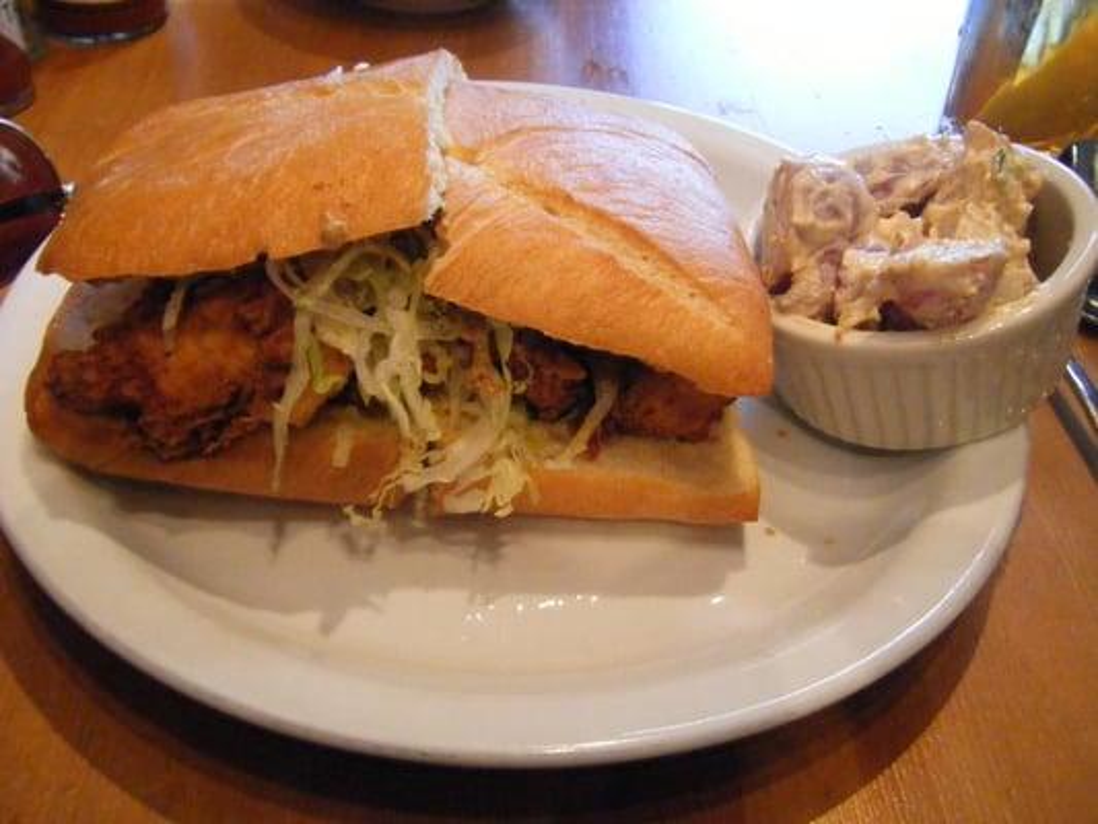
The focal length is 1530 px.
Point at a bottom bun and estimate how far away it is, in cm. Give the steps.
Position in the image: (378, 456)
Edge pixels: (31, 425), (755, 493)
Size in the image = √((755 - 31)² + (493 - 425)²) = 727 px
True size ≈ 17.9 cm
Depth = focal length · true size / size in the image = 1530 · 17.9 / 727 = 37.7 cm
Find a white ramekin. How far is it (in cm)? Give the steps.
Position in the image: (956, 357)
Edge pixels: (816, 427), (1096, 258)
Size in the image = √((1096 - 816)² + (427 - 258)²) = 327 px
True size ≈ 7.9 cm
Depth = focal length · true size / size in the image = 1530 · 7.9 / 327 = 37.0 cm
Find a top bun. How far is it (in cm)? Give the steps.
Position in the image: (491, 188)
Edge pixels: (108, 157), (750, 262)
Size in the image = √((750 - 108)² + (262 - 157)²) = 651 px
True size ≈ 15.4 cm
Depth = focal length · true size / size in the image = 1530 · 15.4 / 651 = 36.2 cm
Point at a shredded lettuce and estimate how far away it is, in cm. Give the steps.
Position in the image: (410, 373)
Edge pixels: (310, 256), (513, 499)
Size in the image = √((513 - 310)² + (499 - 256)²) = 317 px
True size ≈ 7.8 cm
Depth = focal length · true size / size in the image = 1530 · 7.8 / 317 = 37.6 cm
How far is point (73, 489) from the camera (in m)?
0.366
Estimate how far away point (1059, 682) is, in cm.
35.7
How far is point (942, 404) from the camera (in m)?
0.372
